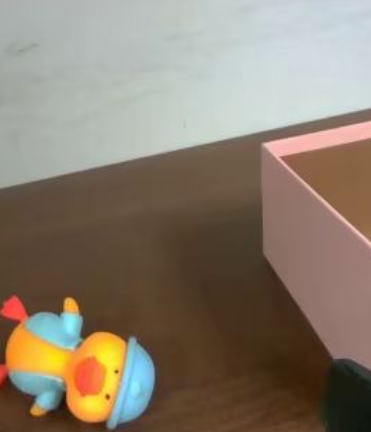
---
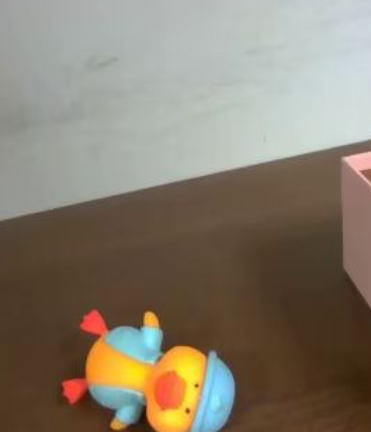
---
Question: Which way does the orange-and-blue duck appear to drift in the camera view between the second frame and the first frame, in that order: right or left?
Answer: Left.

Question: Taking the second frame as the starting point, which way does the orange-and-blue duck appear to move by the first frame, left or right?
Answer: Left.

